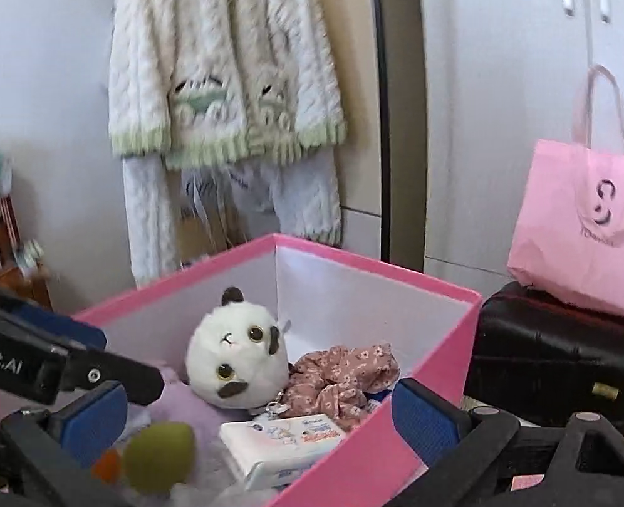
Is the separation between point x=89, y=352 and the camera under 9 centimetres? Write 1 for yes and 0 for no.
0

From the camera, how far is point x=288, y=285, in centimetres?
Roughly 44 centimetres

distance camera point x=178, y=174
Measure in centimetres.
Roughly 105 centimetres

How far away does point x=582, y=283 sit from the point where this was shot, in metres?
Roughly 0.70 metres

